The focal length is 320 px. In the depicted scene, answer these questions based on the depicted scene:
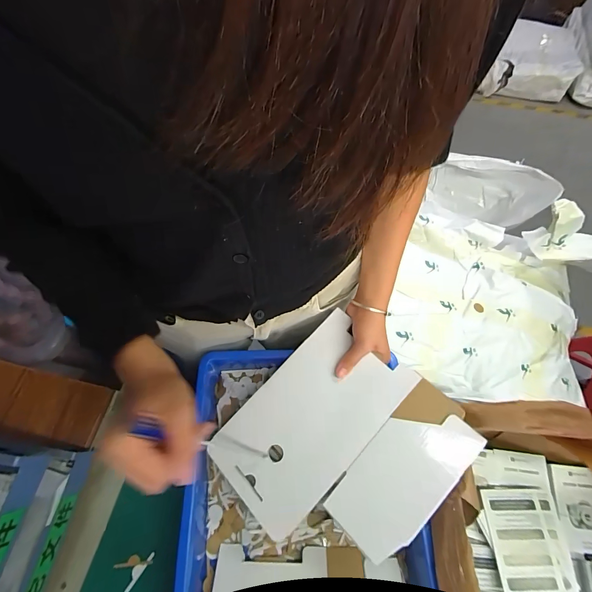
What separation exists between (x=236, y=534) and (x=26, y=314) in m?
0.772

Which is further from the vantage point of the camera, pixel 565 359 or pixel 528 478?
pixel 565 359

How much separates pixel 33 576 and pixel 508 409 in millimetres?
567

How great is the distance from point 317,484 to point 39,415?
419mm

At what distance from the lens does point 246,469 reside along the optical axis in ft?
1.270

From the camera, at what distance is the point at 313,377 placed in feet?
1.374

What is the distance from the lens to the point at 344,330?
426 mm

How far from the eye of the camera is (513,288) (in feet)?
2.068

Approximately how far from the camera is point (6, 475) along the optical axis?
348 mm

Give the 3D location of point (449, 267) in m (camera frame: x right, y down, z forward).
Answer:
(0.315, -0.058, 0.648)

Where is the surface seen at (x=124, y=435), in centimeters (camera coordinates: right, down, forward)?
(-12.7, 10.4, 23.4)

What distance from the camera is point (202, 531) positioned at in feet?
1.364

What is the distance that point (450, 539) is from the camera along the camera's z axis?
34.4 cm

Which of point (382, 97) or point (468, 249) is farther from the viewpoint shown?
point (468, 249)

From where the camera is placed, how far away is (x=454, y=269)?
25.53 inches

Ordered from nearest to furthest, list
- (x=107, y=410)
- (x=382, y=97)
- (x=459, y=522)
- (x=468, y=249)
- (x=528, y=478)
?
(x=382, y=97)
(x=459, y=522)
(x=528, y=478)
(x=107, y=410)
(x=468, y=249)

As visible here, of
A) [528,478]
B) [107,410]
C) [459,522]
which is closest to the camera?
[459,522]

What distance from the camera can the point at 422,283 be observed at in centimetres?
62.2

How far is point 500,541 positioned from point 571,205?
0.561 m

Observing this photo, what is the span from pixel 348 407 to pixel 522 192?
106.0 cm

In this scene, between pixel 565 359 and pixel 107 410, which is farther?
pixel 565 359

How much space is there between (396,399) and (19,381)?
1.841ft

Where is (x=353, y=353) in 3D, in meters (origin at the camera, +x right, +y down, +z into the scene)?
(0.072, 0.073, 0.397)
